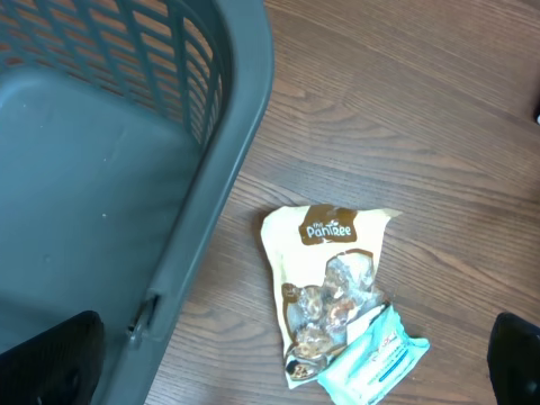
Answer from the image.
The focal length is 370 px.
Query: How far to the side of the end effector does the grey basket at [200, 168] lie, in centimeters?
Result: Left by 3.8 cm
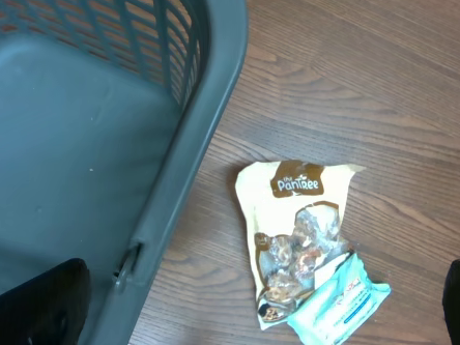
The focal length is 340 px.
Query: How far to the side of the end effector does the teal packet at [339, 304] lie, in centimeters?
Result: Right by 9.4 cm
